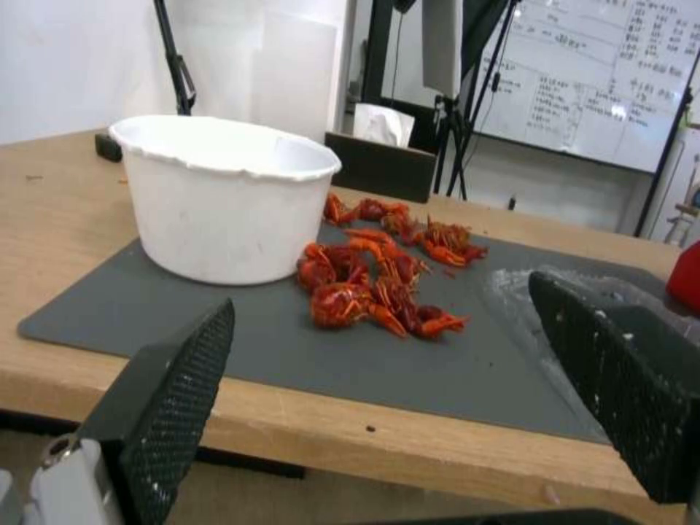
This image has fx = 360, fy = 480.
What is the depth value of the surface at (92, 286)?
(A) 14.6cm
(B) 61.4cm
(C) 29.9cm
(C) 29.9cm
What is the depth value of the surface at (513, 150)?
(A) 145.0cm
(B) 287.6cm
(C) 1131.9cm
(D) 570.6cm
(B) 287.6cm
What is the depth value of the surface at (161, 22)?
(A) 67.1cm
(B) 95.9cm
(A) 67.1cm
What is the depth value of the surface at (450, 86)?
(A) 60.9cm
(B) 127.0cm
(B) 127.0cm
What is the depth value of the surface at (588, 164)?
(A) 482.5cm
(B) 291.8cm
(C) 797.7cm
(B) 291.8cm
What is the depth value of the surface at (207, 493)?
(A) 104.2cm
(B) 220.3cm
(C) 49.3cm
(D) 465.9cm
(A) 104.2cm
